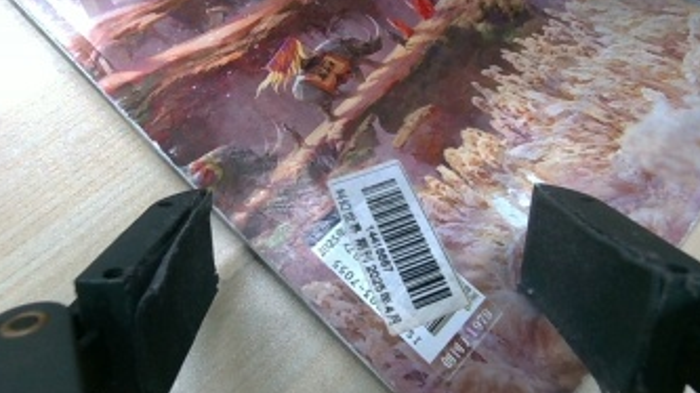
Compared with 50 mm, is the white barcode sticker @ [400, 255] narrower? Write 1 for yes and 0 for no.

1

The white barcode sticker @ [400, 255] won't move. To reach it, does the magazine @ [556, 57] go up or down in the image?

down

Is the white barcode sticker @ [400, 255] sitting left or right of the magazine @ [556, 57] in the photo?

left

